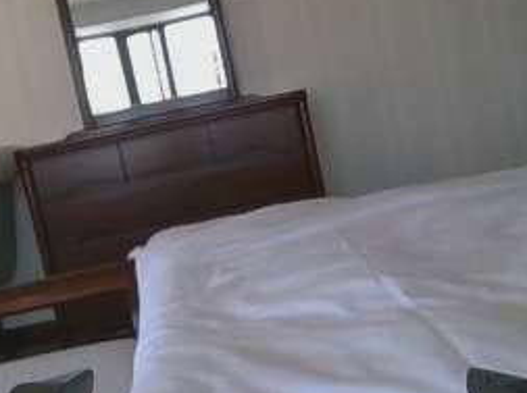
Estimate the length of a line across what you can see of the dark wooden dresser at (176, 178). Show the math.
True size ≈ 112.9 cm
Endpoints: (32, 211), (315, 148)
Size in pixels = √((315 − 32)² + (211 − 148)²) = 290 px
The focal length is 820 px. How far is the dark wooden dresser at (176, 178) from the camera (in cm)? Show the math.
Distance from the camera = focal length × true size / size in pixels = 820 × 112.9 / 290 = 319.2 cm
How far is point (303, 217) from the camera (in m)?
1.509
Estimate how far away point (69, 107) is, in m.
3.647
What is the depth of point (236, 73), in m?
3.675
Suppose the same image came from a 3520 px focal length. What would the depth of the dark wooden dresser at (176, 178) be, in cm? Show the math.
Distance from the camera = focal length × true size / size in pixels = 3520 × 112.9 / 290 = 1370.4 cm
